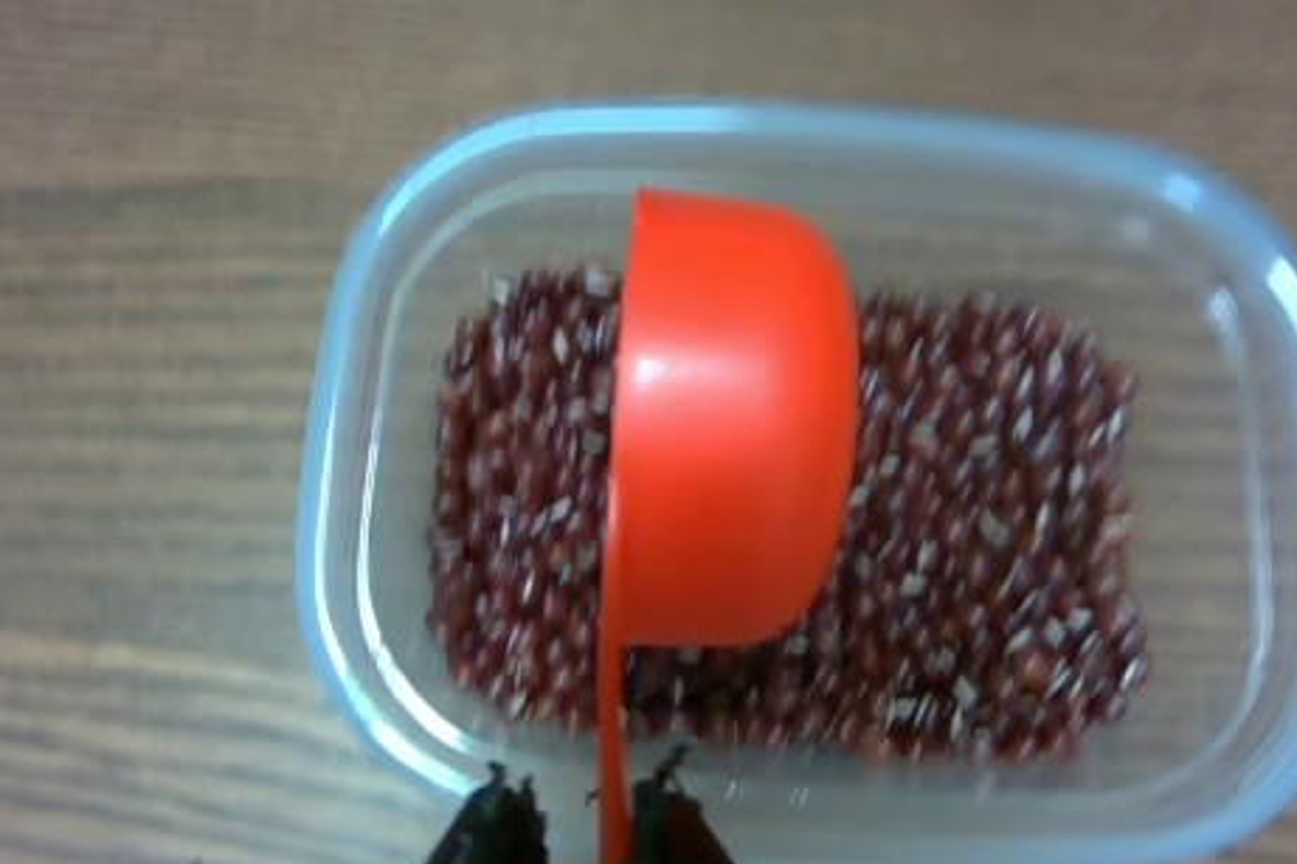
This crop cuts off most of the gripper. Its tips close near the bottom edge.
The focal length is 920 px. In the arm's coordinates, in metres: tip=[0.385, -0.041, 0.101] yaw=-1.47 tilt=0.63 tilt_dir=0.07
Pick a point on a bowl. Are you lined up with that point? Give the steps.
Bowl: at (1073, 220)
Spot straight below the gripper: (591, 761)
Error right in the image ≈ 0.116 m
Error up in the image ≈ 0.128 m
Image right, in the arm's axes = (cos(yaw), sin(yaw)) = (cos(-1.47), sin(-1.47)) = (0.101, -0.995)
Image up, in the arm's axes = (-sin(yaw), cos(yaw)) = (0.995, 0.101)
Move = error right × image right + error up × image up = 0.116 × (0.101, -0.995) + 0.128 × (0.995, 0.101) = (0.139, -0.102) m
Goal = tip + move = (0.385, -0.041) + (0.139, -0.102) = (0.524, -0.143) m
Length of the move = √(0.139² + (-0.102)²) = 0.172 m
Lined up (within 0.02 m)? 0.172 ≥ 0.02, so no
